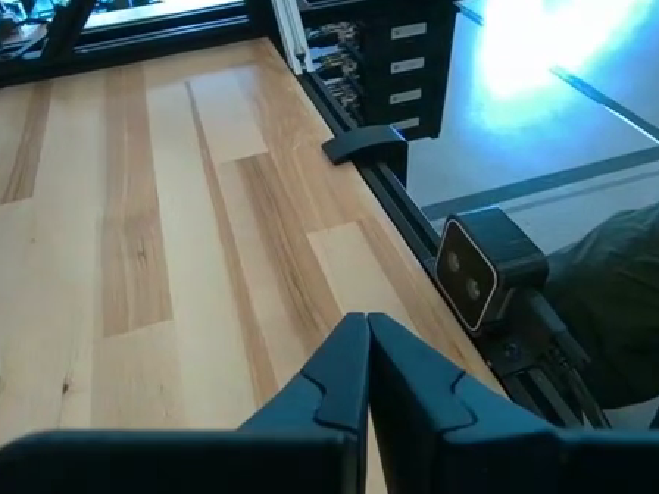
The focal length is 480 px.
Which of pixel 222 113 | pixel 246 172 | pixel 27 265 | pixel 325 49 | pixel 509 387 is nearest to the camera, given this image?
pixel 509 387

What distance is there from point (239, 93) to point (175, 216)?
0.590 feet

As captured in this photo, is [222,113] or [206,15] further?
[206,15]

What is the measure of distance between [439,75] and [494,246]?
1.622ft

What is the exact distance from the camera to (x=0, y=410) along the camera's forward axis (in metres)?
0.230

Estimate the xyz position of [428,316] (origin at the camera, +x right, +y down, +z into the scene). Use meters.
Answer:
(0.053, 0.037, 0.254)

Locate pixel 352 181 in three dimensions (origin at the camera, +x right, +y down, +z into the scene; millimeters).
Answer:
(16, -47, 345)

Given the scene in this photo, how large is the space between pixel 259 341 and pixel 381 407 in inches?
6.74

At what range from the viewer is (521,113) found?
6.702 feet

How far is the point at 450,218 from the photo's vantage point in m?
0.232

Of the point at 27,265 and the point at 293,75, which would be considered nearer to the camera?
the point at 27,265

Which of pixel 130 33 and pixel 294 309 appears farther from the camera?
pixel 130 33

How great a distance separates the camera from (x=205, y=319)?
26.4cm

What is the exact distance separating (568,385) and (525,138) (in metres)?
1.903

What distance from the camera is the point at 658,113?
77.52 inches

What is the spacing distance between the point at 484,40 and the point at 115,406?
2.831 m

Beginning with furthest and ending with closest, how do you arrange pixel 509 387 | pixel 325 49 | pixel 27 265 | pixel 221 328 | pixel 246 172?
pixel 325 49 > pixel 246 172 > pixel 27 265 > pixel 221 328 > pixel 509 387

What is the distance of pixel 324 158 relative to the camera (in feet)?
1.210

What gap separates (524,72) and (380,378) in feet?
8.395

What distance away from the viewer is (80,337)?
26.0cm

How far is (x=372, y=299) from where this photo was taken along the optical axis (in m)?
0.267

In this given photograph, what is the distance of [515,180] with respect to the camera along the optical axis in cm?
171.9

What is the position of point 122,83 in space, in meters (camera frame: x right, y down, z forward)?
(-0.215, -0.170, 0.493)
